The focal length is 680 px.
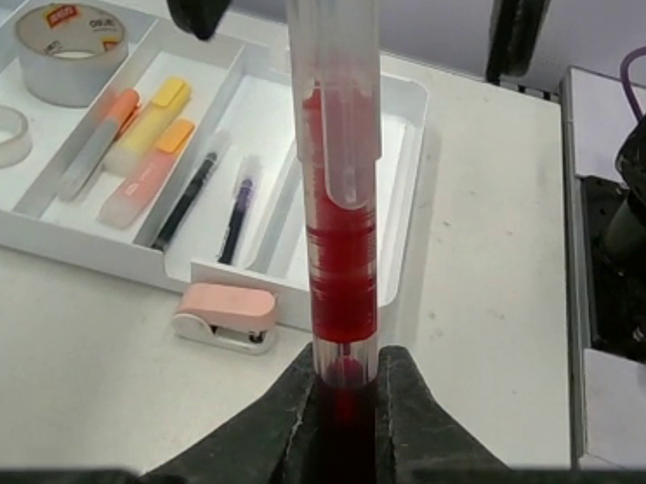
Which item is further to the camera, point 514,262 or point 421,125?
point 421,125

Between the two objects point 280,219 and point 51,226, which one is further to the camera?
point 280,219

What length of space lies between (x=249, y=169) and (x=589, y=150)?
33.9 cm

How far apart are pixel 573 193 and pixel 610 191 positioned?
0.122ft

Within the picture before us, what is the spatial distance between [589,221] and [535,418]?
0.209 m

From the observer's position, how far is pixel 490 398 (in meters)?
0.457

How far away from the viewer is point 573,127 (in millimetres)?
684

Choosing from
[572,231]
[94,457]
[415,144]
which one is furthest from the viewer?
[415,144]

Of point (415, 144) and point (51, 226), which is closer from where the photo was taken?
point (51, 226)

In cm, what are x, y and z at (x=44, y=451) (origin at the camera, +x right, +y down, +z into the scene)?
(-15.5, 11.8, 38.7)

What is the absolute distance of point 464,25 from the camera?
747mm

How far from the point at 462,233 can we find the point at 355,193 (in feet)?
1.596

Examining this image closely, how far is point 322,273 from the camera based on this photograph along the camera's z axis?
0.096 meters

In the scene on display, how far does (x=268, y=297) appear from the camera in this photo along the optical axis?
437 millimetres

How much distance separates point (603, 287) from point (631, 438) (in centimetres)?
13.1

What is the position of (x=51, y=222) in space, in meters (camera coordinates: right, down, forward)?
(-0.173, -0.012, 0.453)

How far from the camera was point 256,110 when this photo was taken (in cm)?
62.0

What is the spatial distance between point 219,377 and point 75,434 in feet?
0.295

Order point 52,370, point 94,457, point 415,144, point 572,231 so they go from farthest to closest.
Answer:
point 415,144, point 572,231, point 52,370, point 94,457

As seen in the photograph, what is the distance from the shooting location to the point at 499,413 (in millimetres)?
449

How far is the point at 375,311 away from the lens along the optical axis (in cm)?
9.9

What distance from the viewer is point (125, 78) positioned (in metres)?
0.593

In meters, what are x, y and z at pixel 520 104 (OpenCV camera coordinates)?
(0.208, -0.144, 0.710)
